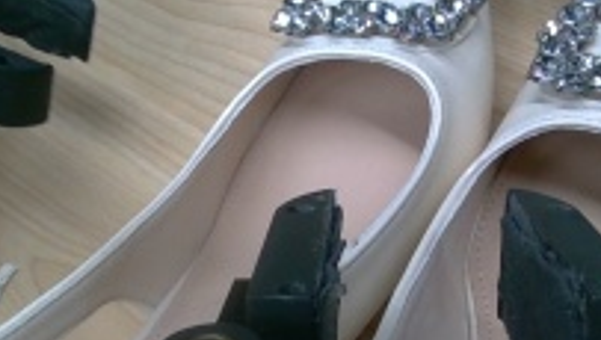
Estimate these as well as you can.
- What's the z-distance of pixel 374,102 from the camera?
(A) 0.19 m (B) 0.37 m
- (A) 0.19 m
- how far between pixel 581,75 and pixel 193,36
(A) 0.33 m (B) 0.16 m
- (B) 0.16 m
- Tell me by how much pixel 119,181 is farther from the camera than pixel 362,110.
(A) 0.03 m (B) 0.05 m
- (B) 0.05 m
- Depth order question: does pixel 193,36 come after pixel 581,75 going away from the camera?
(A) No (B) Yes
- (B) Yes
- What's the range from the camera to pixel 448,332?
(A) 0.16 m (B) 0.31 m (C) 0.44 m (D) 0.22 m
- (A) 0.16 m
